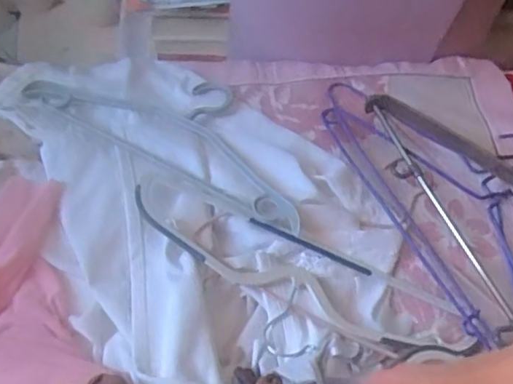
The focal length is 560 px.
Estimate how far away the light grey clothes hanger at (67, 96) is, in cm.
71.1
